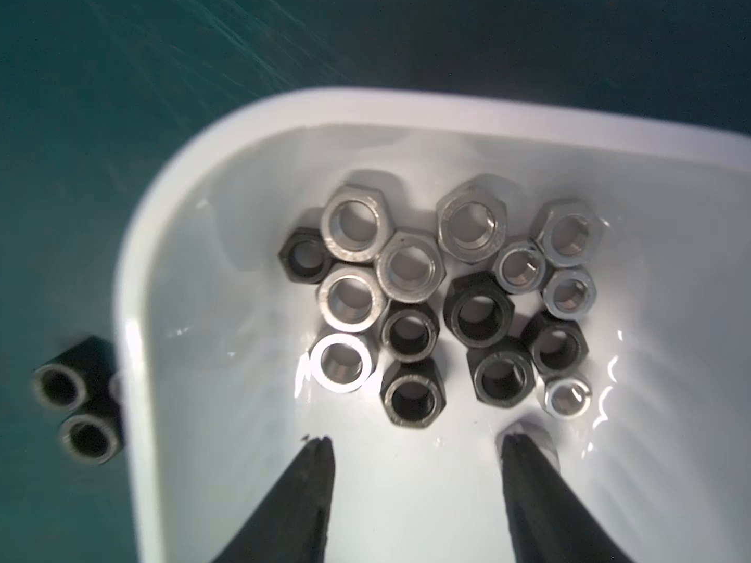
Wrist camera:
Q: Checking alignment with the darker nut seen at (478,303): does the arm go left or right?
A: Going by the photo, right.
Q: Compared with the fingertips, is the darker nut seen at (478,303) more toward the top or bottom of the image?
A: The darker nut seen at (478,303) is closer to the top edge than the fingertips.
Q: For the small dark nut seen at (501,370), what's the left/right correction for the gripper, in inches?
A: 1.4 inches right, approximately.
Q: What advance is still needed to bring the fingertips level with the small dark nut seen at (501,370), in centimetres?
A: It's 4.7 centimetres.
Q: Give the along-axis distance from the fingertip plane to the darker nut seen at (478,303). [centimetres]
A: The darker nut seen at (478,303): 5.3 centimetres.
